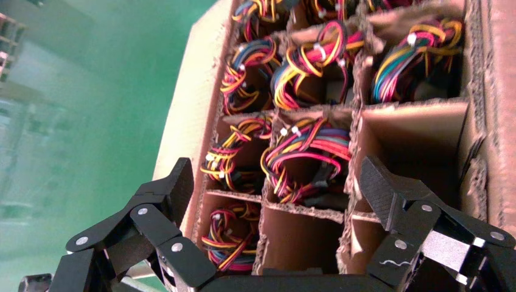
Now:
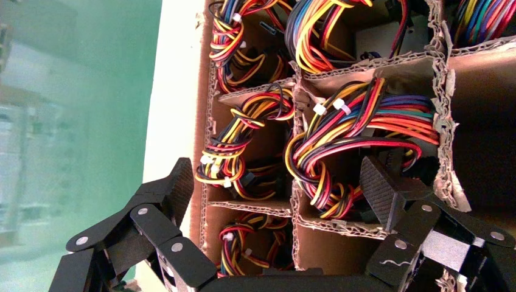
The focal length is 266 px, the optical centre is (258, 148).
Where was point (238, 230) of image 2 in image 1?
[224, 214]
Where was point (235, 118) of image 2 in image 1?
[232, 132]
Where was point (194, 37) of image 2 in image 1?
[210, 73]
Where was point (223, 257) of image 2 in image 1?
[211, 229]
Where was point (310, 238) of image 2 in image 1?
[271, 215]
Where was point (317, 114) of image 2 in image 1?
[282, 134]
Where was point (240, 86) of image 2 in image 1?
[239, 111]
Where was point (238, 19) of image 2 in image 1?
[242, 68]
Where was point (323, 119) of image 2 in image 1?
[285, 138]
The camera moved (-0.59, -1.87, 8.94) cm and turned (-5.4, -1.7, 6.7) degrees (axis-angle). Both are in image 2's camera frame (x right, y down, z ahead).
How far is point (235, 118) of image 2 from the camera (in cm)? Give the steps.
In image 1: (232, 132)
Lens distortion: small
With the camera's turn undone = (232, 132) rotated by (5.4, 1.7, -6.7) degrees = (237, 109)
Disparity in y = 109 - 118 = -9 px, too small to triangulate
Estimated depth ≈ 16.8 cm
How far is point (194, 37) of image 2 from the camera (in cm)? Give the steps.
In image 1: (210, 73)
Lens distortion: small
With the camera's turn undone = (210, 73) rotated by (5.4, 1.7, -6.7) degrees = (207, 52)
Disparity in y = 52 - 37 = 15 px
Pixels from centre = 52 - 148 = -96 px
Depth = (focal length · move down - pixels from centre · move ahead) / disparity = (266 · (-1.87) - (-96) · 8.94) / 15 = (-497.42 - (-858.24)) / 15 = 360.82 / 15 = 24.1 cm
